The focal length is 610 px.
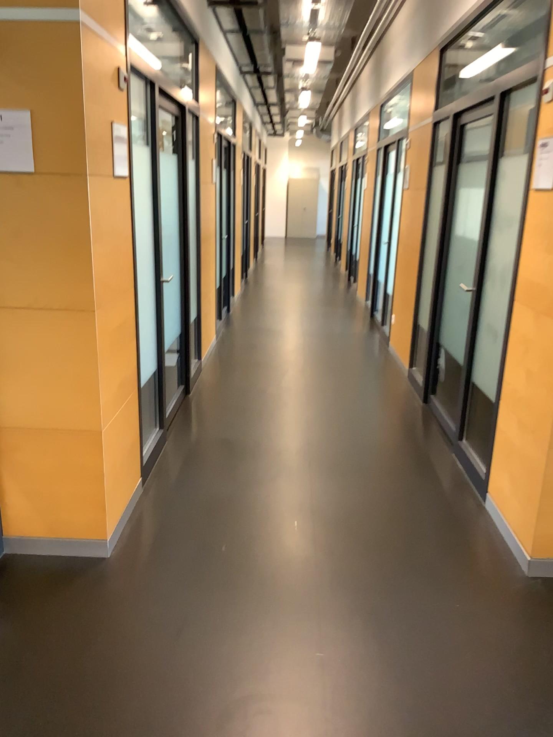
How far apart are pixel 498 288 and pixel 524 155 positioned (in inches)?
24.5

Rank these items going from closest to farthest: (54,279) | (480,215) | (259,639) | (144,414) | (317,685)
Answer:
(317,685) → (259,639) → (54,279) → (480,215) → (144,414)

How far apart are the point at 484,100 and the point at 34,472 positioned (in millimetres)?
3006

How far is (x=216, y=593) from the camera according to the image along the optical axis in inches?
95.5

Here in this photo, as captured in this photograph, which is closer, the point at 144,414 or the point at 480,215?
the point at 480,215

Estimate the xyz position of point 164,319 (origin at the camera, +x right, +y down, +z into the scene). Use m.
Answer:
(-0.67, -0.25, 3.72)

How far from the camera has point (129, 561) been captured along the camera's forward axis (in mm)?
2615

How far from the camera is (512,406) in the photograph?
9.30ft

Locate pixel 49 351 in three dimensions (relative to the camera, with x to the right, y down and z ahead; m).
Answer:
(-0.89, -0.04, 2.41)

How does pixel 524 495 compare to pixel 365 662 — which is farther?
pixel 524 495

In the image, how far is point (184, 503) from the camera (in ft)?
10.2

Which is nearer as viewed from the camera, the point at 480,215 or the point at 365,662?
the point at 365,662

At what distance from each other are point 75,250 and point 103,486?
99 centimetres

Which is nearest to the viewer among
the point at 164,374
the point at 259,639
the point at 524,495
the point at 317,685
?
the point at 317,685

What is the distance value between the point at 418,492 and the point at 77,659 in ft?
6.27

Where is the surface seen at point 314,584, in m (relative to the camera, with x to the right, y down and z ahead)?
(0.16, 0.91, 2.50)

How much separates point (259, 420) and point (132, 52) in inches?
91.5

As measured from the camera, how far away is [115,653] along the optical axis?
2.10 m

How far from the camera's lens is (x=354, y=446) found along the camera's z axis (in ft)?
12.6

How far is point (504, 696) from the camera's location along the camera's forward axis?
1982 mm

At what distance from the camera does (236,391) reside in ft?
15.3

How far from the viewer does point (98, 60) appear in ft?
7.54

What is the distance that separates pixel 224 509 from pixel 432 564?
40.4 inches
